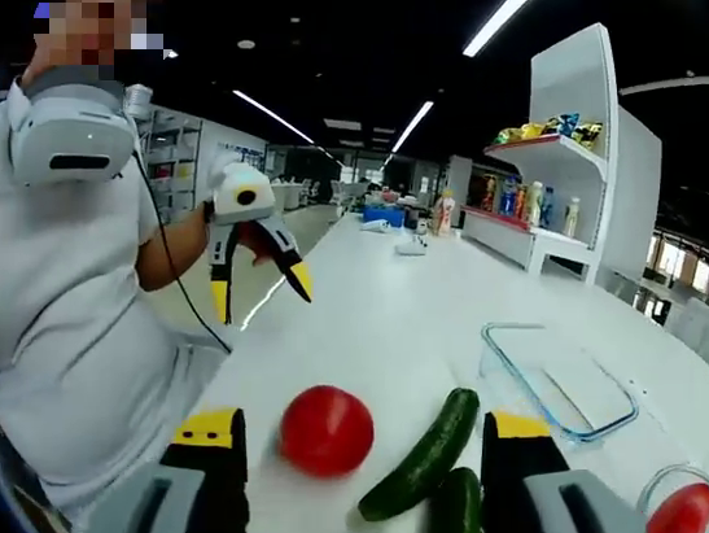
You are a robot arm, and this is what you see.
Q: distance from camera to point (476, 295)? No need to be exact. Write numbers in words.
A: five hundred fifty-nine millimetres
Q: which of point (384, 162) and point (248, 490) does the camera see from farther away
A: point (384, 162)
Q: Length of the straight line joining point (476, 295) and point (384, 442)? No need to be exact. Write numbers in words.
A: four hundred fifty-three millimetres
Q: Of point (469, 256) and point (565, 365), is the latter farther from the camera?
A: no
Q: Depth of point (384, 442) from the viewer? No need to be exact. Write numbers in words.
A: one hundred eighty-eight millimetres
